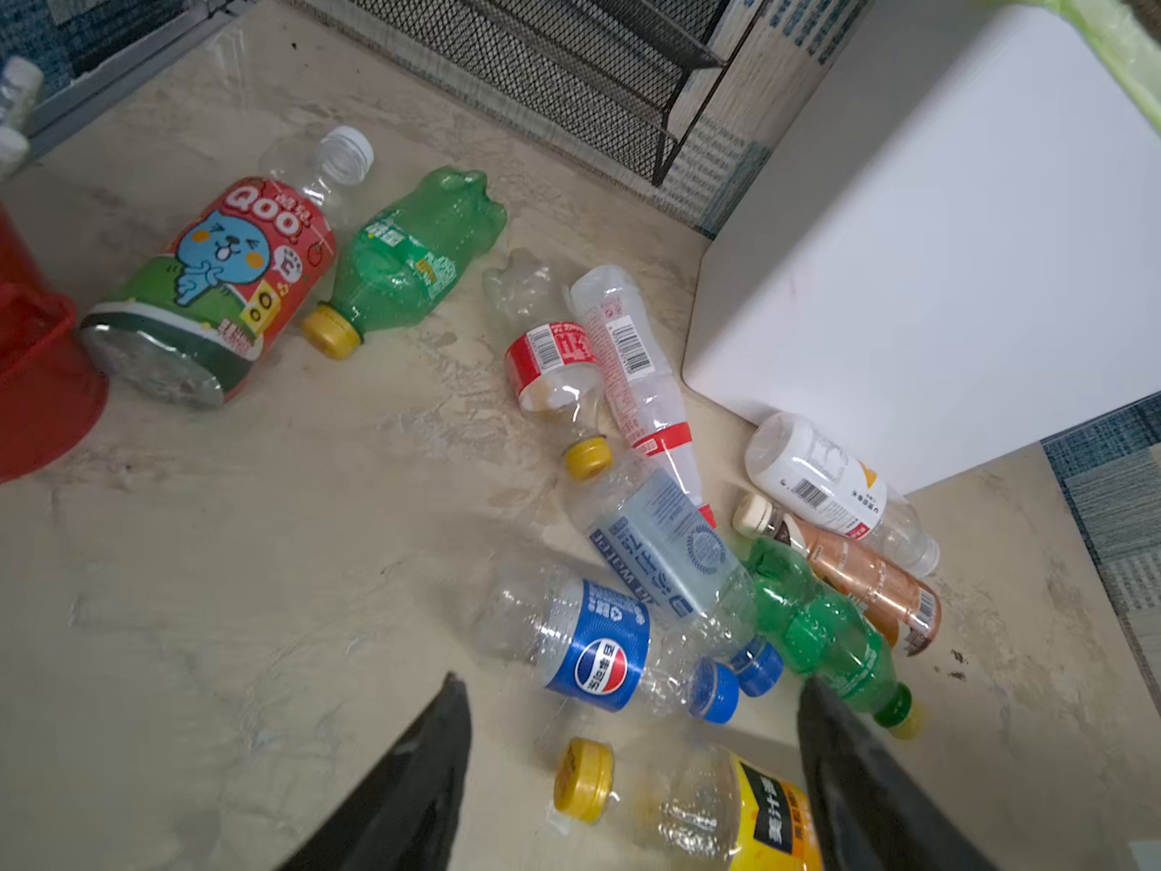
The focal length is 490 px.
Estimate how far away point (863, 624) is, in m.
0.330
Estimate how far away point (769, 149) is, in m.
0.533
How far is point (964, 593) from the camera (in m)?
0.492
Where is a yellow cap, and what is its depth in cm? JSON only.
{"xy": [585, 766], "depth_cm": 22.8}
